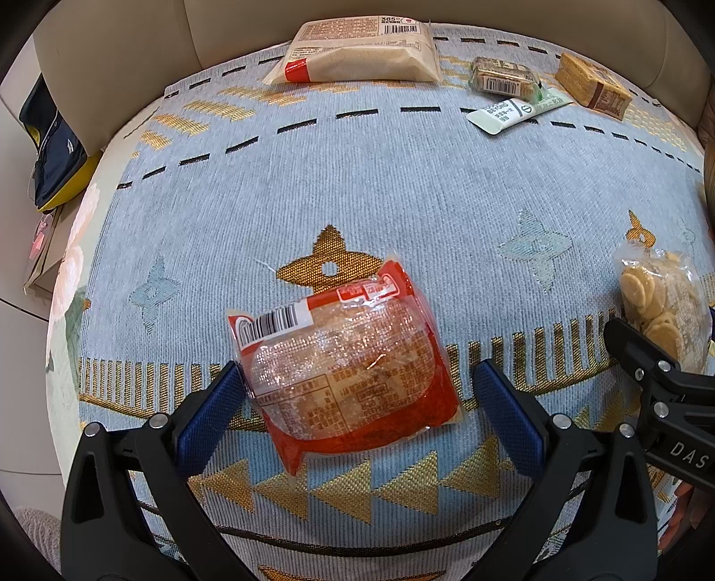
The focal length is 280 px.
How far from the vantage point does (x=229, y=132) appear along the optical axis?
0.551 feet

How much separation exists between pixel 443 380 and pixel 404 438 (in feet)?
0.085

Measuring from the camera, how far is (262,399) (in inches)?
3.50

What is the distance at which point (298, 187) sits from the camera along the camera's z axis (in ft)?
0.448

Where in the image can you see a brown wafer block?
(595,87)

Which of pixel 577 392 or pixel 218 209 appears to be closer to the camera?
pixel 577 392

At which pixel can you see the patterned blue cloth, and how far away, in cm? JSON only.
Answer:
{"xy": [402, 188], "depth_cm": 12.8}

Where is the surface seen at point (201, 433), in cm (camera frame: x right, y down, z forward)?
(-4.7, 4.4, 6.7)

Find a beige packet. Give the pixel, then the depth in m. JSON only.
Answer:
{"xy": [362, 54], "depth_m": 0.149}

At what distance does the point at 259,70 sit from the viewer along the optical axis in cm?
20.4

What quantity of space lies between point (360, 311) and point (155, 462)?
0.079m

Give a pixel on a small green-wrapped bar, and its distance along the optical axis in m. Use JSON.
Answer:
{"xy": [503, 76], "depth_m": 0.141}

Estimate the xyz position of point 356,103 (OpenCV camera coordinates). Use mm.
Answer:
(1, -132, 163)

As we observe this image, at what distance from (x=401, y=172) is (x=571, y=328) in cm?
11.4

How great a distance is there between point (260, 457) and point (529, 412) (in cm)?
10.1

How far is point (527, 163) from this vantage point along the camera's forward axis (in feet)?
0.423

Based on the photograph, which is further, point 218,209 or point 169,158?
point 169,158

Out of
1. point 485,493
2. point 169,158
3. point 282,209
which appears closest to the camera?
point 485,493

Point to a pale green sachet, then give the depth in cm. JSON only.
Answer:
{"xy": [514, 112], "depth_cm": 14.6}

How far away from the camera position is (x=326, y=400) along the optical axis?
0.086 m

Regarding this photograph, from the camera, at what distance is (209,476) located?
0.090 meters

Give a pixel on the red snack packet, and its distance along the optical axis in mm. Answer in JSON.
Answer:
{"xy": [344, 362], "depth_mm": 88}

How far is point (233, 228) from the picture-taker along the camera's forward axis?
13.0 cm
